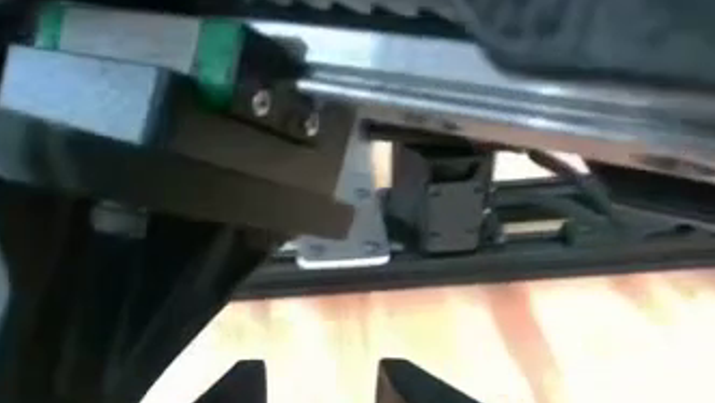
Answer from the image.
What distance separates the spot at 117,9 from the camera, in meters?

Around 0.074 meters.

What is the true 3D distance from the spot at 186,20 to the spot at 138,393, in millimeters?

Straight line: 53 millimeters.

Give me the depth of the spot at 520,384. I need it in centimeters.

It's about 34.8 centimeters away.

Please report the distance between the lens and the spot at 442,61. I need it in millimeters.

66 millimeters from the camera.

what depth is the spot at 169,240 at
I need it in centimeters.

Approximately 9.0 centimeters.

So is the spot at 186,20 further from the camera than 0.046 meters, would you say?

Yes

